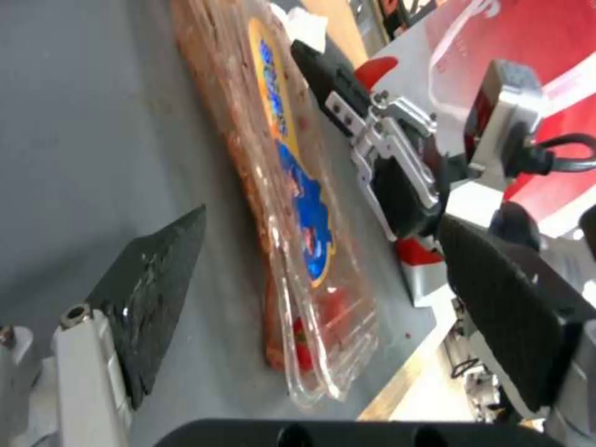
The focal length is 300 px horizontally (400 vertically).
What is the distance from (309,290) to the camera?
0.150m

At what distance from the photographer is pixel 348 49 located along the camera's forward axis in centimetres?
61.5

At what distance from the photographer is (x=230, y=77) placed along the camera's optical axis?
15.6cm

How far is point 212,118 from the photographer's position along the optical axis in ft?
0.636

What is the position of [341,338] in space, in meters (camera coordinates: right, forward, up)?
(0.025, 0.171, -0.049)

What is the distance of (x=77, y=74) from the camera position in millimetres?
130

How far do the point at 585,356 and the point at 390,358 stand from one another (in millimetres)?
257

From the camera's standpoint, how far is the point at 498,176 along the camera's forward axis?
7.17 inches

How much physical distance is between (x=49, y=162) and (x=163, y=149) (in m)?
0.052

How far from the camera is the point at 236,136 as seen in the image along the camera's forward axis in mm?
175

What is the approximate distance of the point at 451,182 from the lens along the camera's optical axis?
195 mm

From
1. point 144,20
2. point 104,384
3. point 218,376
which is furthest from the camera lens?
point 144,20

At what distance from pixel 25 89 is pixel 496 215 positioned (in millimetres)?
257

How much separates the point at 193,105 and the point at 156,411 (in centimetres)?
12.8

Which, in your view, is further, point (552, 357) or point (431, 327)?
point (431, 327)

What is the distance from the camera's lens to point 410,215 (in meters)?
0.193

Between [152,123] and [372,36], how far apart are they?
5.089 ft

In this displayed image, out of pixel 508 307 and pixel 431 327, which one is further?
pixel 431 327

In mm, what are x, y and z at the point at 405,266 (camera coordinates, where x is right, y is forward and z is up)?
(147, 410, -43)

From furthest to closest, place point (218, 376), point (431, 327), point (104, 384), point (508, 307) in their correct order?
point (431, 327)
point (218, 376)
point (508, 307)
point (104, 384)

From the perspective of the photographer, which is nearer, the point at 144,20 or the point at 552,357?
the point at 552,357

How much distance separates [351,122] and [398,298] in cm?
23.6

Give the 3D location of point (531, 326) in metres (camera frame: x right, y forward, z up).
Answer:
(0.062, 0.079, -0.021)
